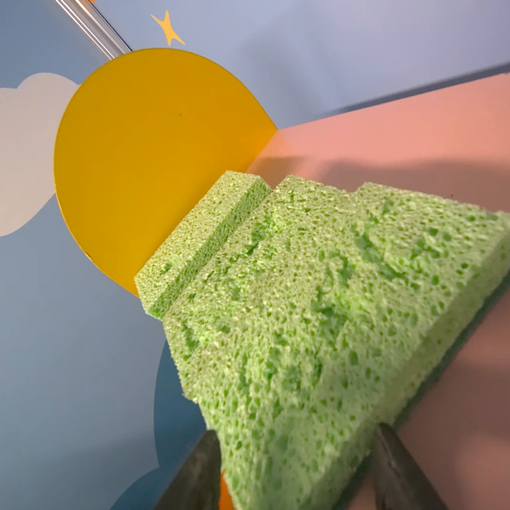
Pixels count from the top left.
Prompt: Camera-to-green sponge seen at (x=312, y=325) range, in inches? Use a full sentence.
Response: Measured from the camera, the green sponge seen at (x=312, y=325) is 5 inches away.

